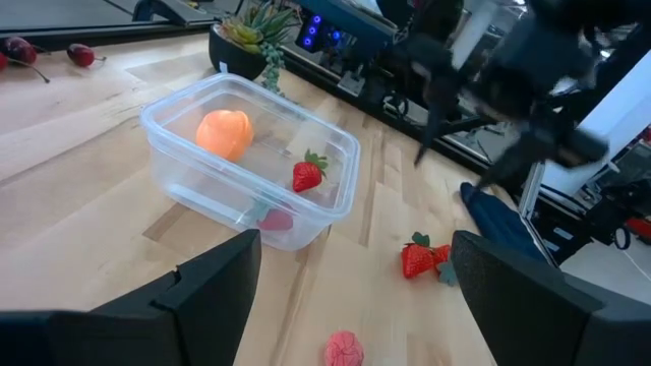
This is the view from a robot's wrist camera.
Horizontal side of the round orange-red fruit at (224, 133) where the fingertips appear: right
Shifting the round orange-red fruit at (224, 133) onto where the red strawberry at (307, 174) is means going, along the camera's axes, 8 cm right, 4 cm down and 2 cm forward.
